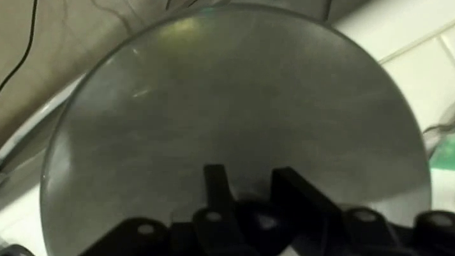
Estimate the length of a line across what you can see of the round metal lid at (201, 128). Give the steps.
Actual span ≈ 13.0 cm
Edge pixels: (48, 148), (405, 103)
Span in the image = √((405 - 48)² + (148 - 103)²) = 360 px
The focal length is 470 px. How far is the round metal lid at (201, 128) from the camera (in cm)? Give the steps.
Depth = focal length × actual span / span in the image = 470 × 13.0 / 360 = 17.0 cm
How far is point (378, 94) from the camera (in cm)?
16.9
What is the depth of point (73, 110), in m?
0.169
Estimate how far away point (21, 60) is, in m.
1.725
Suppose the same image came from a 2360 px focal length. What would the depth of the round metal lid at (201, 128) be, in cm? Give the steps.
Depth = focal length × actual span / span in the image = 2360 × 13.0 / 360 = 85.2 cm
